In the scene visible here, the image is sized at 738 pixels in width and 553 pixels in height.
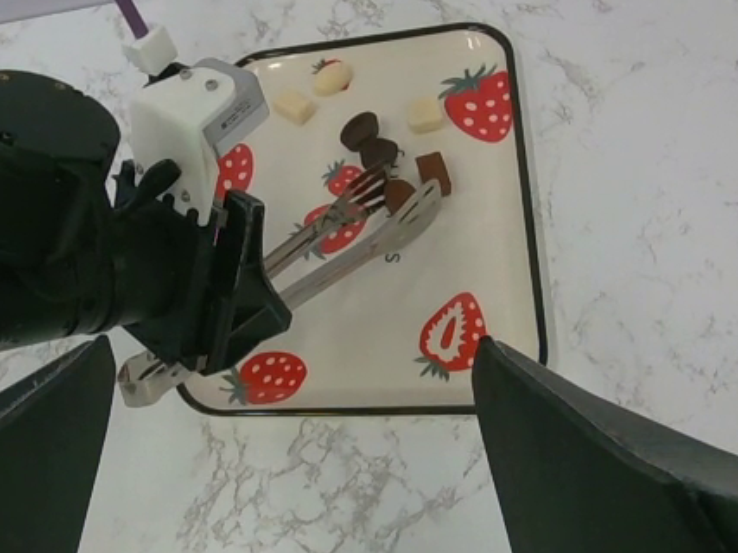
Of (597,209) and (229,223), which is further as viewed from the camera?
(597,209)

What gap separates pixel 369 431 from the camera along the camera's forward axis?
0.465 m

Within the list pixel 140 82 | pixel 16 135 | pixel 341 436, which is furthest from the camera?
pixel 140 82

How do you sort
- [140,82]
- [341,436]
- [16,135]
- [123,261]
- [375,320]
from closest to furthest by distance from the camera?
[16,135]
[123,261]
[341,436]
[375,320]
[140,82]

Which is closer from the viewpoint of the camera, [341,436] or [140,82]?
[341,436]

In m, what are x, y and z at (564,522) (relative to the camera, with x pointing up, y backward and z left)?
(-0.036, -0.103, -0.028)

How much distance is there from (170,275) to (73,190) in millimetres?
95

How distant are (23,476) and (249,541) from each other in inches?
14.82

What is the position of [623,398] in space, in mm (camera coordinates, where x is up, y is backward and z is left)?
(-78, -451, -161)

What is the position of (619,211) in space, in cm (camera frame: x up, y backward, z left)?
(4.8, -51.3, -18.2)

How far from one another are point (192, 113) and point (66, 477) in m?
0.215

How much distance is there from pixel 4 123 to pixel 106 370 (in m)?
0.129

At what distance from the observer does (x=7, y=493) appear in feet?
0.301

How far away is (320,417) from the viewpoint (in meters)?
0.475

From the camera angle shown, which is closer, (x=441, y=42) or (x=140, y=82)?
(x=441, y=42)

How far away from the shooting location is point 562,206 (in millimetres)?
522

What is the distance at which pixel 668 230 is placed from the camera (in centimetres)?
50.0

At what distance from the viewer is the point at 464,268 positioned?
0.507 m

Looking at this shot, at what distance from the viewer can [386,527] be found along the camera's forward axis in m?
0.435

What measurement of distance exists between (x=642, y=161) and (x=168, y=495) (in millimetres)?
426

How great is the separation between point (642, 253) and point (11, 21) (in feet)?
2.458

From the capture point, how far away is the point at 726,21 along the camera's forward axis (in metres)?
0.579

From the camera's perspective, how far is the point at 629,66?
22.58 inches
